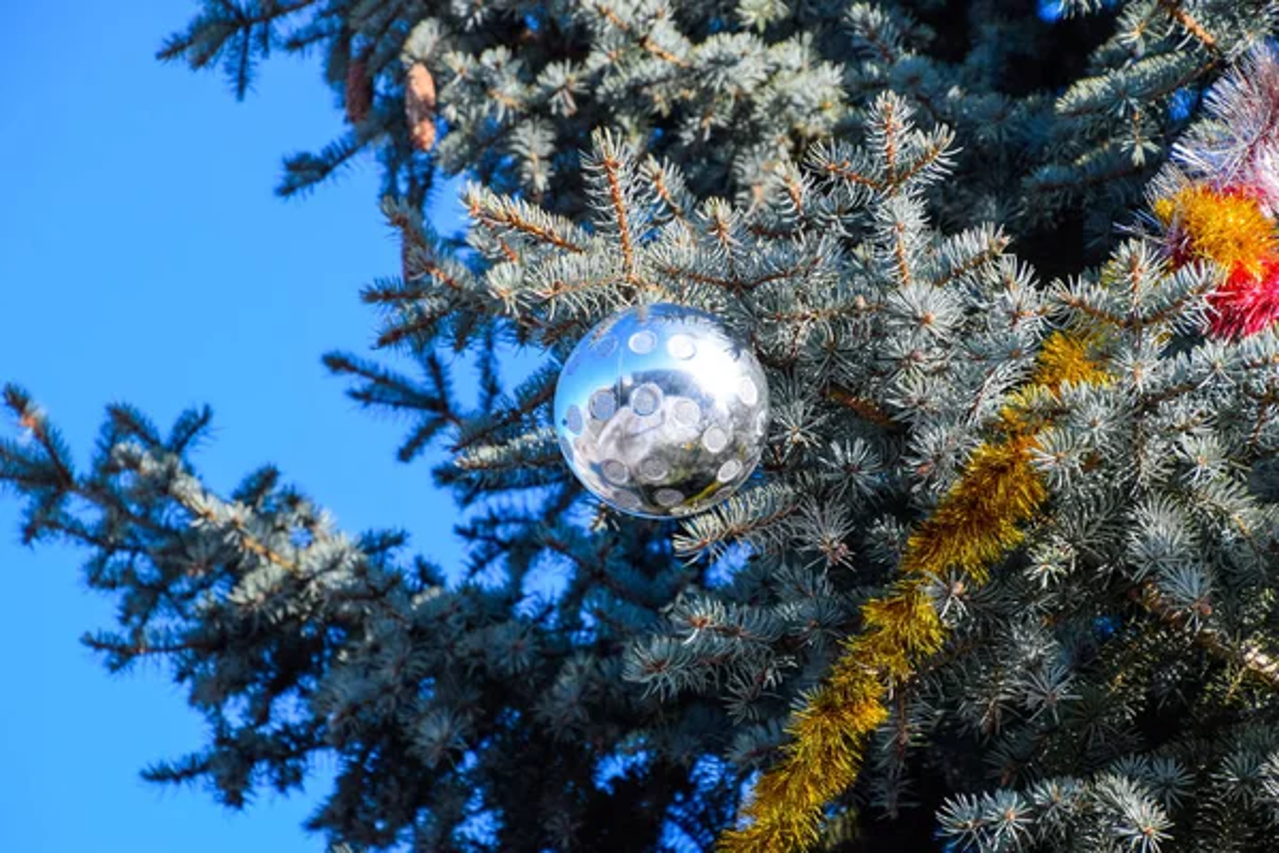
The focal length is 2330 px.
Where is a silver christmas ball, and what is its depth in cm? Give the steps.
Location: (661, 410)
Endpoints: (572, 352), (751, 470)
Span in the image = √((751 − 572)² + (470 − 352)²) = 214 px
True span ≈ 13.7 cm
Depth = focal length × true span ÷ span in the image = 2330 × 13.7 ÷ 214 = 149.2 cm
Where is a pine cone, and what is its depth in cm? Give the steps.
Location: (421, 107)
Endpoints: (418, 62), (423, 150)
Span in the image = √((423 − 418)² + (150 − 62)²) = 88 px
True span ≈ 8.0 cm
Depth = focal length × true span ÷ span in the image = 2330 × 8.0 ÷ 88 = 211.8 cm
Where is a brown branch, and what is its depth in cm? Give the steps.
Location: (621, 214)
Endpoints: (608, 156), (634, 282)
Span in the image = √((634 − 608)² + (282 − 156)²) = 129 px
True span ≈ 8.6 cm
Depth = focal length × true span ÷ span in the image = 2330 × 8.6 ÷ 129 = 155.3 cm
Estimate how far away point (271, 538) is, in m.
2.01
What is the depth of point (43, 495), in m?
2.08
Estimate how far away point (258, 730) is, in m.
2.08
